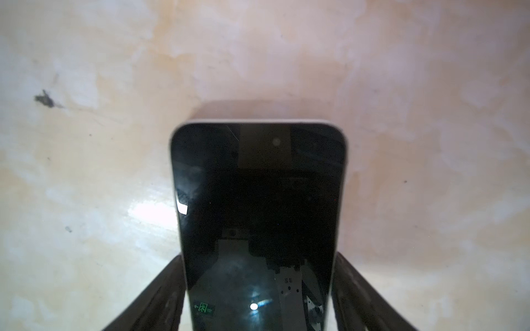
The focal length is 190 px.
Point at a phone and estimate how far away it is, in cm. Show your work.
Pixel: (258, 185)
Opposite edges: (178, 226), (337, 226)
Size in pixels = 337 - 178 = 159 px
True size: about 6.9 cm
Distance = focal length * true size / size in pixels = 190 * 6.9 / 159 = 8.2 cm
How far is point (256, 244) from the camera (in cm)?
8.1
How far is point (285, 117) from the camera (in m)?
0.079
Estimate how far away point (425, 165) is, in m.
0.082
